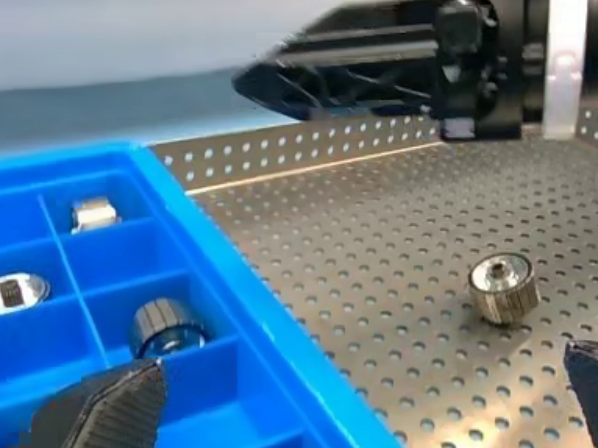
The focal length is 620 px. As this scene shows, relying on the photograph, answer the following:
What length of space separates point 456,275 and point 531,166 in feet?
0.658

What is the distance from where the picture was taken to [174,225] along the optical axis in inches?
11.60

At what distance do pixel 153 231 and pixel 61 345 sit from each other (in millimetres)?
77

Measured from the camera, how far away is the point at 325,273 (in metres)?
0.389

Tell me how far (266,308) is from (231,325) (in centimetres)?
2.4

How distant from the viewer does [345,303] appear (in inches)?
14.35

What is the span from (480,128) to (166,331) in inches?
5.86

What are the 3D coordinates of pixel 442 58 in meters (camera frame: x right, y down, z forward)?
(0.041, -0.047, 0.182)

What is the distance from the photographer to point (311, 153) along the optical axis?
54.7 cm

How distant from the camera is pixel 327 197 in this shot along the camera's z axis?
0.485m

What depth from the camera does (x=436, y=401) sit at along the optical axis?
11.74 inches

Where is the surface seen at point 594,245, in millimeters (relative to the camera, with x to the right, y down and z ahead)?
(210, 16, 437)

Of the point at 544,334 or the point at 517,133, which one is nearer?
the point at 517,133

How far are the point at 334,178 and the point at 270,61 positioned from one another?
1.004 feet

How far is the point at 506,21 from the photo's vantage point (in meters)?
0.178

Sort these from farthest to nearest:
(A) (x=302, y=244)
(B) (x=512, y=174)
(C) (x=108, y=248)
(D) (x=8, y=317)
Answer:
(B) (x=512, y=174), (A) (x=302, y=244), (C) (x=108, y=248), (D) (x=8, y=317)

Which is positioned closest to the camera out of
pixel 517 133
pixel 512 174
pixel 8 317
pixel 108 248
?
pixel 517 133

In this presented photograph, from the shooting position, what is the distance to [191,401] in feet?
0.821

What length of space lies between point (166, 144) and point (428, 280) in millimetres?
237

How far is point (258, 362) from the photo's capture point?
0.755ft

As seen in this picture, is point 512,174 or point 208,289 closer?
point 208,289

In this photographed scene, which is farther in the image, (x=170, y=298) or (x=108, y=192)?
(x=108, y=192)

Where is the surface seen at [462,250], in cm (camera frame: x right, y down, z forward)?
(11.2, 1.9, 42.3)
